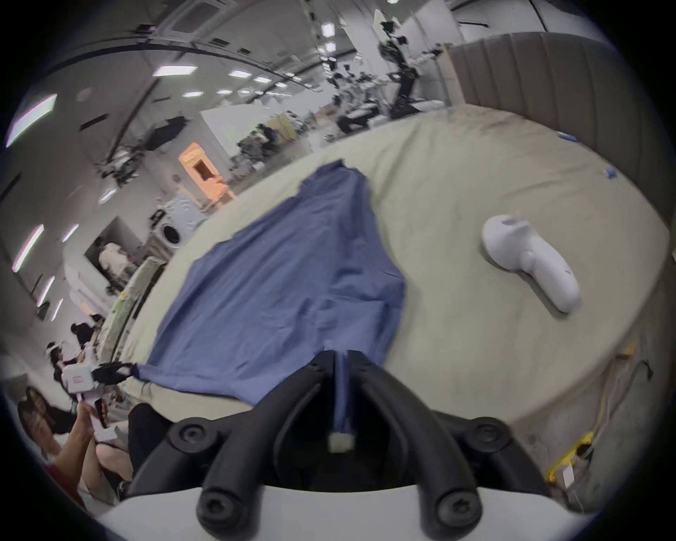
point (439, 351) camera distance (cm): 15
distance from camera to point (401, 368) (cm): 15
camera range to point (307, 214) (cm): 39
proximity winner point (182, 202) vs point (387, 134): point (387, 134)
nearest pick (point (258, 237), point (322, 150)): point (258, 237)
